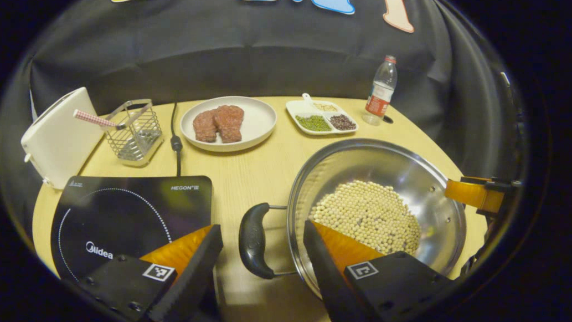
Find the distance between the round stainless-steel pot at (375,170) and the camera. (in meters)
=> It's 0.268 meters away.
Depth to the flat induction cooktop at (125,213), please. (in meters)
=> Somewhere near 0.138 meters.
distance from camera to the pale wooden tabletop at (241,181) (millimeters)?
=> The depth is 274 millimeters.
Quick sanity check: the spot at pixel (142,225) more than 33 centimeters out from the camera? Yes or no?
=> no
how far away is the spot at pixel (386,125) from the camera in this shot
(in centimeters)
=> Its depth is about 48.8 centimeters.
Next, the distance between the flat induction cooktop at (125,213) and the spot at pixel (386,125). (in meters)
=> Somewhere around 0.650 meters.
